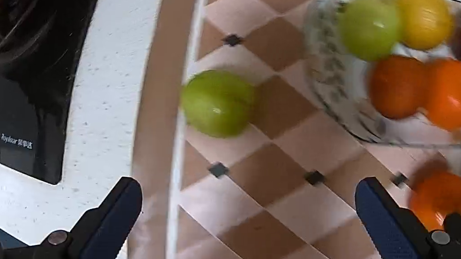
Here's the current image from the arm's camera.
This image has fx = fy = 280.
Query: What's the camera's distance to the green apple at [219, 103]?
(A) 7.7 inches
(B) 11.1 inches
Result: (A) 7.7 inches
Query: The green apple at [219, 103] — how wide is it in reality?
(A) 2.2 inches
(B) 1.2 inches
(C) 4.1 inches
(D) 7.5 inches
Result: (A) 2.2 inches
